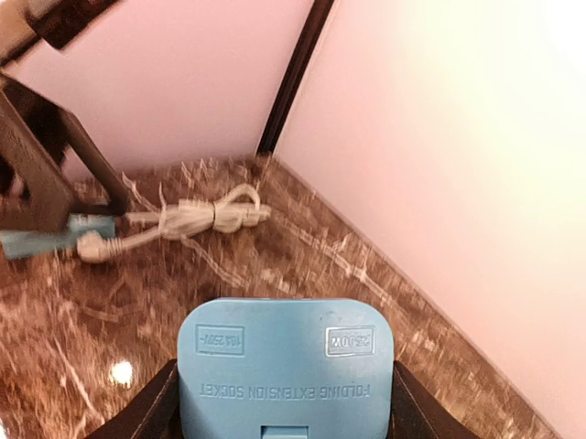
pixel (x=312, y=237) camera depth:
53 centimeters
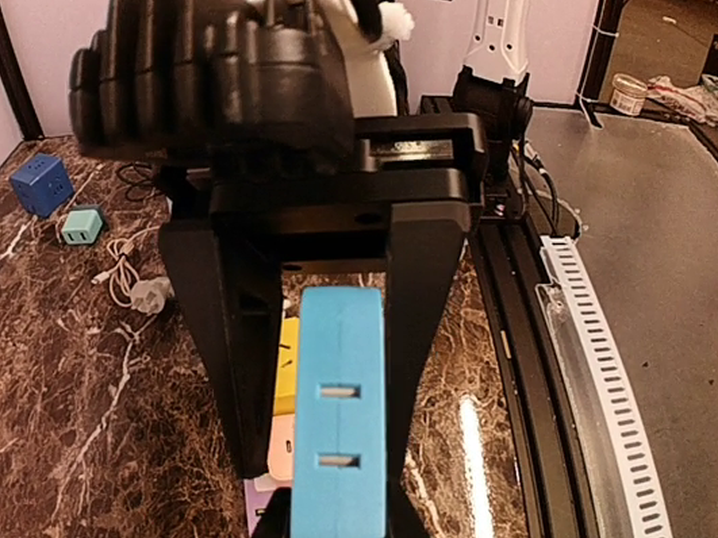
pixel (x=4, y=518) camera depth:
26 centimeters
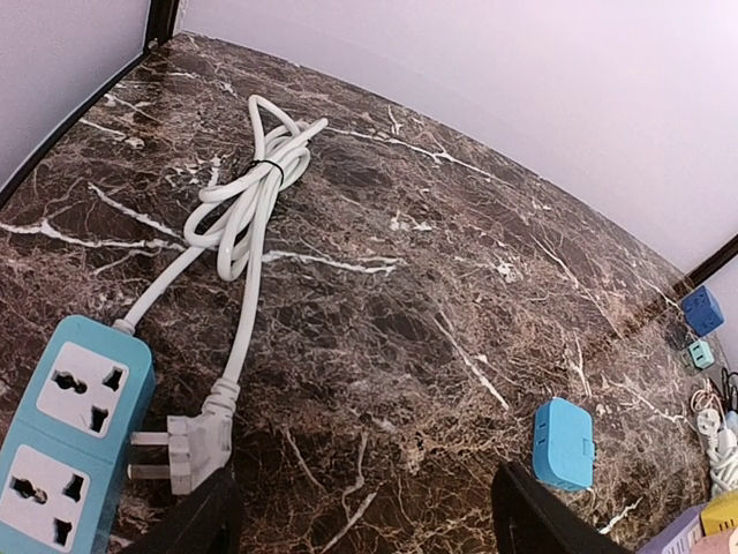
pixel (x=163, y=122) camera depth:
28 centimeters
